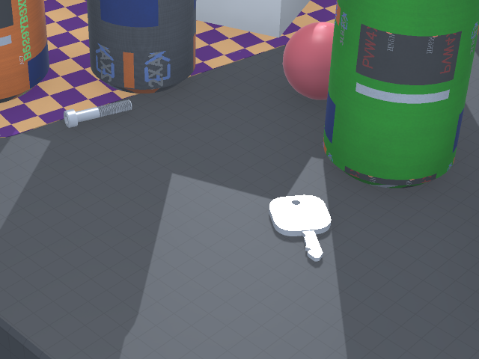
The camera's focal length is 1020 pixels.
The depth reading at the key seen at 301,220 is 47.5cm.
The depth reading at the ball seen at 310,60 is 54.5cm.
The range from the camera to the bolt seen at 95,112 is 54.1cm.
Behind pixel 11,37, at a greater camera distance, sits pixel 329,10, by 13.2cm.
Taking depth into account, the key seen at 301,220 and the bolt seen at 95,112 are 13.6cm apart.
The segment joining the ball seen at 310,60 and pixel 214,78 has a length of 6.8cm.
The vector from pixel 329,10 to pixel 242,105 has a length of 13.5cm.
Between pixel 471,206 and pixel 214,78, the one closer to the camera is pixel 471,206.
